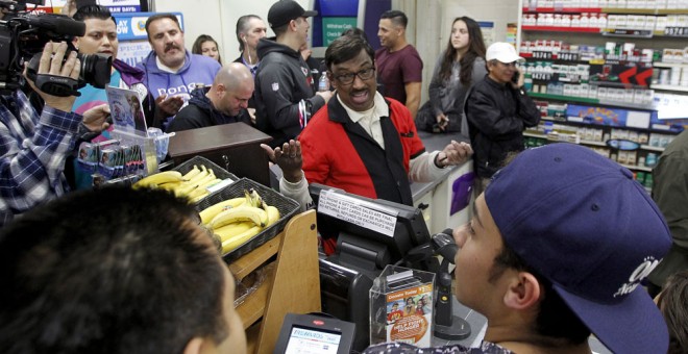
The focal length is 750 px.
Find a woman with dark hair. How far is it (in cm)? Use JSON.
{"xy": [453, 79], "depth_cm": 458.8}
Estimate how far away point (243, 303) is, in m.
1.811
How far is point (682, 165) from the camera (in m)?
2.617
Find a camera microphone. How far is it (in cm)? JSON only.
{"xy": [57, 24], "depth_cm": 213.6}
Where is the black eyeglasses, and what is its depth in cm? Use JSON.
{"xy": [351, 75], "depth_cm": 266.6}
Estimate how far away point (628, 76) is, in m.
4.864
